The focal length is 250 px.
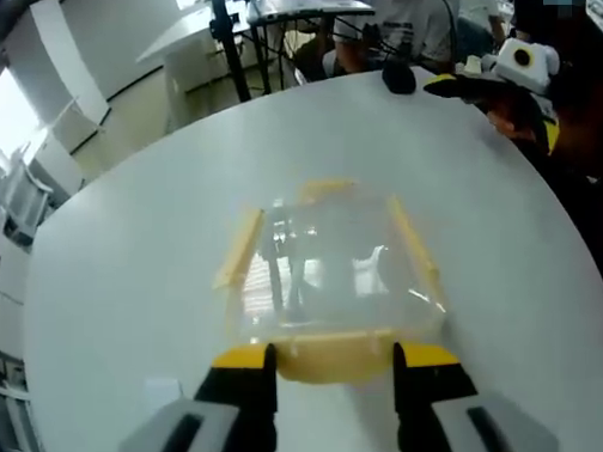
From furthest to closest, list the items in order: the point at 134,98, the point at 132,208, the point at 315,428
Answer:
the point at 134,98, the point at 132,208, the point at 315,428

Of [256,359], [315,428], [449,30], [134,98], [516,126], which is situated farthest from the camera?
[134,98]

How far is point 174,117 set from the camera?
6.834 ft

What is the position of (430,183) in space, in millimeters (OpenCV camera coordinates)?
(162, -55, 287)

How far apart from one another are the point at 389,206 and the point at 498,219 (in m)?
0.146

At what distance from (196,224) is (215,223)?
0.101 ft

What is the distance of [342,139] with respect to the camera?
0.350 m

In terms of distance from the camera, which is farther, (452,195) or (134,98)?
(134,98)

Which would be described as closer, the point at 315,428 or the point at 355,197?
the point at 315,428

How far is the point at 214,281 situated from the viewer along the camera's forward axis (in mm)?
272

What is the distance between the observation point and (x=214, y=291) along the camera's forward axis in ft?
0.874

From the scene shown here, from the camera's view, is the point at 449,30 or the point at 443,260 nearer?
the point at 443,260

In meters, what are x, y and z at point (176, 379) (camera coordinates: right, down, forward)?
(-0.147, 0.170, 0.220)

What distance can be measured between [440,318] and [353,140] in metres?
0.264

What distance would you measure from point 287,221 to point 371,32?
0.756m

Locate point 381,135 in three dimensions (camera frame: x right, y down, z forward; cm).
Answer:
(11.5, -13.4, 34.3)

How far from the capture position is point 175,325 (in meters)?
0.253

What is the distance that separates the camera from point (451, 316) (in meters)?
0.206

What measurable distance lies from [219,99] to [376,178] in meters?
2.273

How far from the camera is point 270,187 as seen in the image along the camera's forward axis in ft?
1.071

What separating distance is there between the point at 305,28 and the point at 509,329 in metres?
2.356

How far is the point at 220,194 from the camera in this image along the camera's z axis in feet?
1.105

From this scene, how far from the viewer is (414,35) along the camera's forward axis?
602 mm
